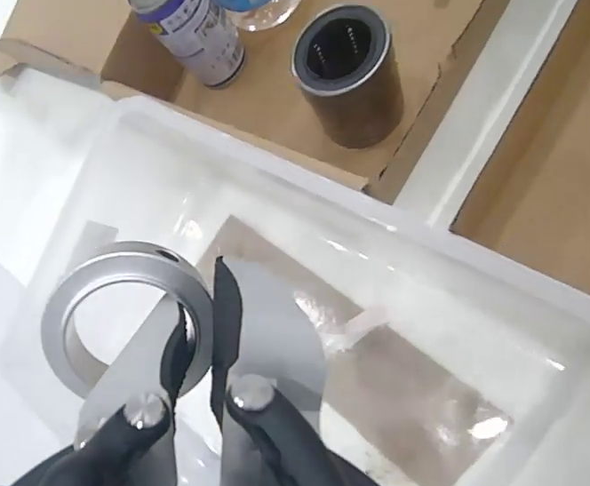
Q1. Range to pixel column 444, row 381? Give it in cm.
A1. 25.4 cm

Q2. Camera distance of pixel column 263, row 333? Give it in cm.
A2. 9.9 cm

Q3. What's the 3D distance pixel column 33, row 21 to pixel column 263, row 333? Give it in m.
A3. 0.480 m

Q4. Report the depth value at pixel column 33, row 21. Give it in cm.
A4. 41.5 cm

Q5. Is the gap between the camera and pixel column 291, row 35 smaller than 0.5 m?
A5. Yes

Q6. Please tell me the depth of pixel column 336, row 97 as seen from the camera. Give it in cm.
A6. 23.7 cm

